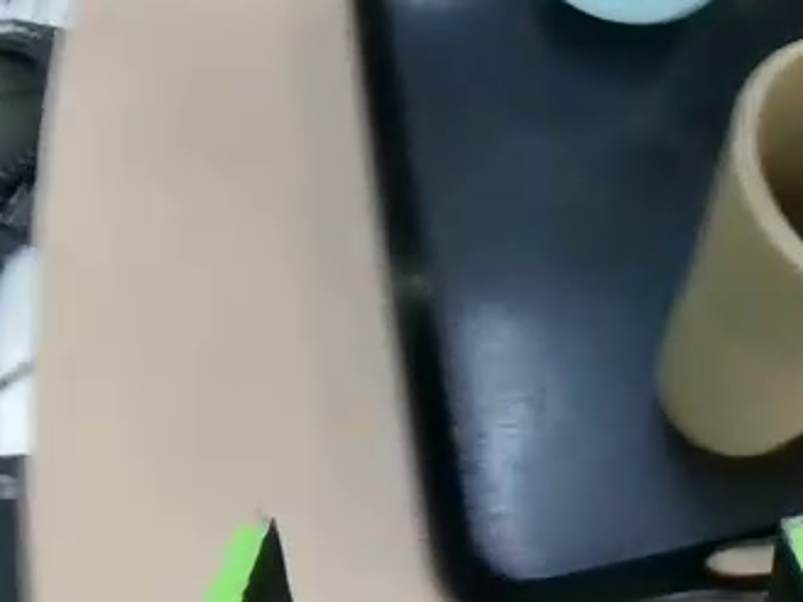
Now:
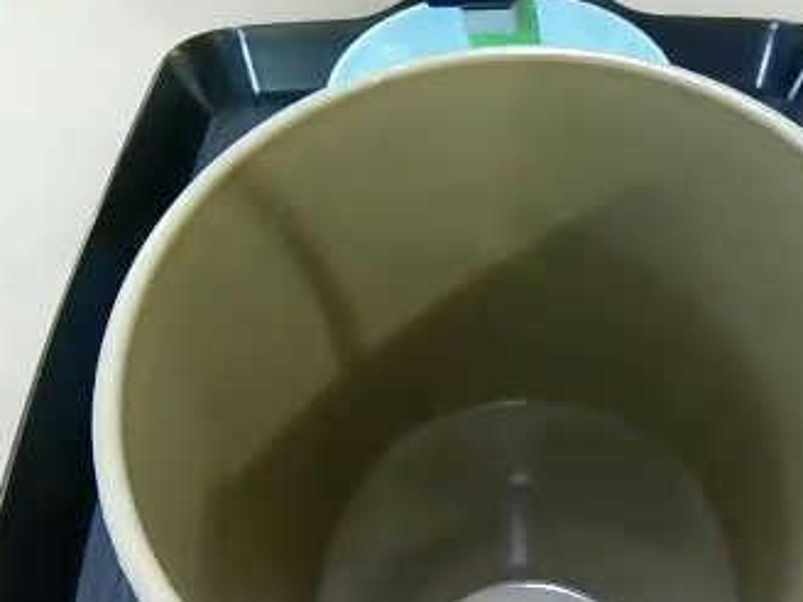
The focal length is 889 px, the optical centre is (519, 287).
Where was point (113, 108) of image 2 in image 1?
out of view
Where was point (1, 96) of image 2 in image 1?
out of view
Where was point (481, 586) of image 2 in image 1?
hidden
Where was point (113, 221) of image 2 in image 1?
[365, 31]
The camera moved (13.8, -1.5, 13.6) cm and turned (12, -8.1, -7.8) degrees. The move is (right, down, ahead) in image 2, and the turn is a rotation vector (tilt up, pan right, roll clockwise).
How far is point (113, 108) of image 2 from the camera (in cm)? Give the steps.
In image 1: out of view, so can't triangulate
Depth by eye ≈ 36.9 cm
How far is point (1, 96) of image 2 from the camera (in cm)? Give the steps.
In image 1: out of view, so can't triangulate
Depth by eye ≈ 38.1 cm
